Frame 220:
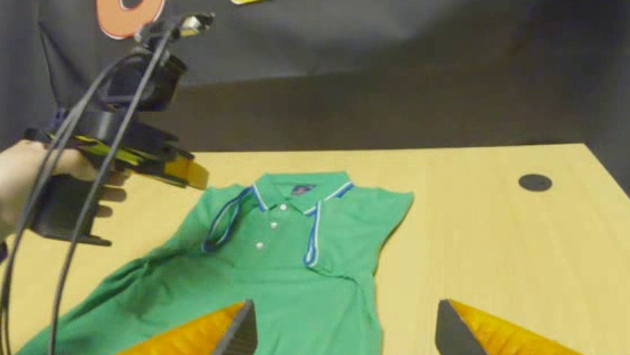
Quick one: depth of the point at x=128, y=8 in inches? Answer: 28 in.
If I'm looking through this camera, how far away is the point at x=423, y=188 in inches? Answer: 22 in.
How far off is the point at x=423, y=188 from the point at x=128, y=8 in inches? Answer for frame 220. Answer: 32 in.
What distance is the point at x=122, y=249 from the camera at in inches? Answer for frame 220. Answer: 20 in.
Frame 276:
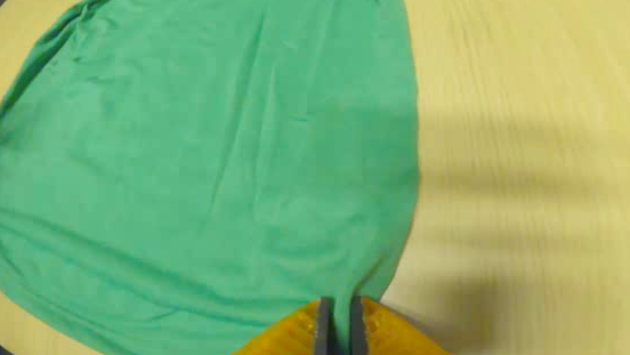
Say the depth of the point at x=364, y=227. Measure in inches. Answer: 7 in.
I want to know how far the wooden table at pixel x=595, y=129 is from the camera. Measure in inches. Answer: 6 in.
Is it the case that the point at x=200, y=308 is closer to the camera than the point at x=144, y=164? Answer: Yes.
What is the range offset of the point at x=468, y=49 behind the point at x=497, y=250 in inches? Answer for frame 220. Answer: 5 in.
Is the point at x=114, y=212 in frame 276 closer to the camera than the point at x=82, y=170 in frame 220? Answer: Yes.
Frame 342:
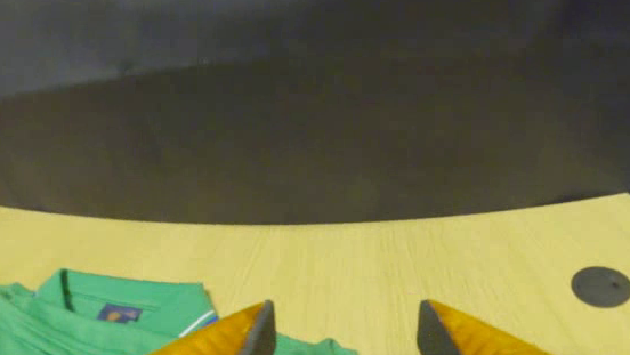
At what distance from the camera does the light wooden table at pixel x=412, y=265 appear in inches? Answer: 11 in.
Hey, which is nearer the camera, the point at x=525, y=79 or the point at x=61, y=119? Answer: The point at x=525, y=79.
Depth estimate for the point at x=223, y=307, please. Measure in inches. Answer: 10 in.
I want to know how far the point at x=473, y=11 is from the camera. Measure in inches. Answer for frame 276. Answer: 9 in.
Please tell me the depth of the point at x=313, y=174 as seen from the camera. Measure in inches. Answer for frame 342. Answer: 13 in.
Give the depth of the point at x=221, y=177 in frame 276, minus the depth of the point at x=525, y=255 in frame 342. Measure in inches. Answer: -3 in.
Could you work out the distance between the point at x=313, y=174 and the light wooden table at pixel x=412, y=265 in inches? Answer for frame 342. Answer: 5 in.
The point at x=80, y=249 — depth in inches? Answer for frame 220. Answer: 20 in.
